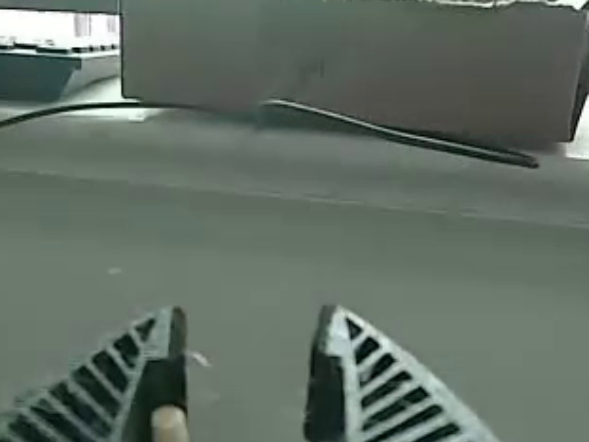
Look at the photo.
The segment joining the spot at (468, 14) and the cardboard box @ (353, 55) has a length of 2in.
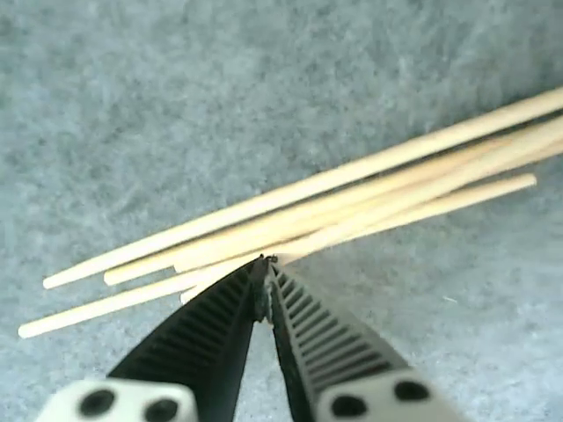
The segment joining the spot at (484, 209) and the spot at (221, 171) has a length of 3in.
